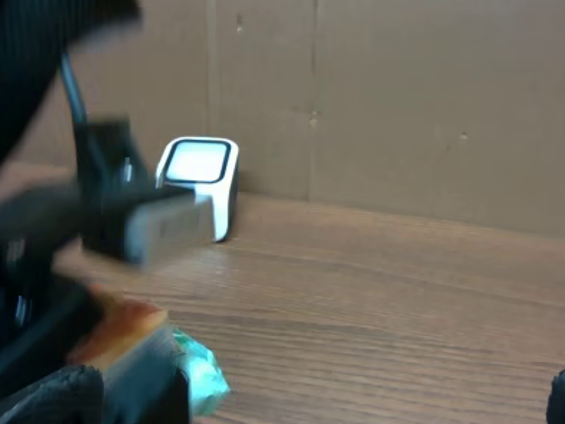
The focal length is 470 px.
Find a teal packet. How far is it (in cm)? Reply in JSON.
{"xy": [208, 385], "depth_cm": 20.0}
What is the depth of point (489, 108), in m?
0.555
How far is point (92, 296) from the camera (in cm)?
14.2
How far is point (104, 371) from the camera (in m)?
0.127
